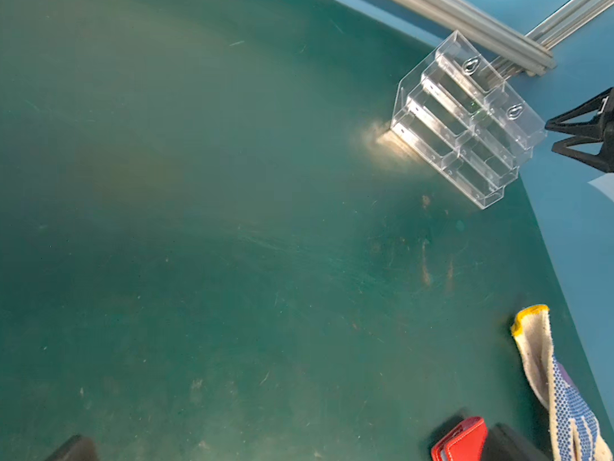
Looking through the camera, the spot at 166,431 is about 255 millimetres away.
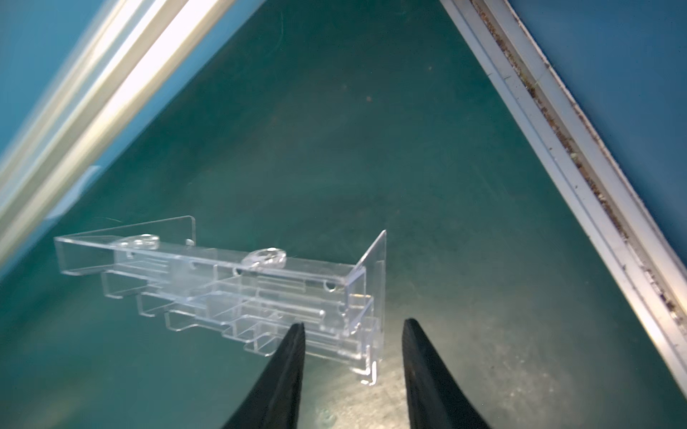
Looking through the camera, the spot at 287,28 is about 200 millimetres away.
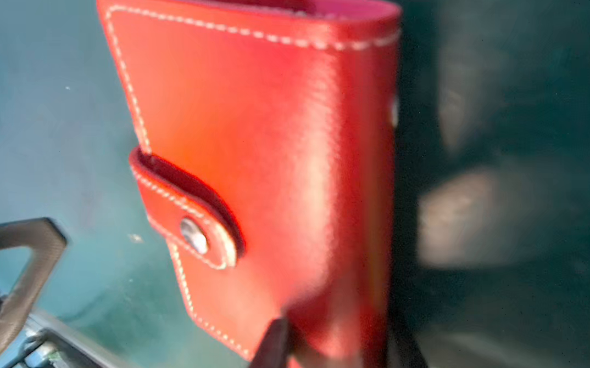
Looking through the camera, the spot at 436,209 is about 73 millimetres away.
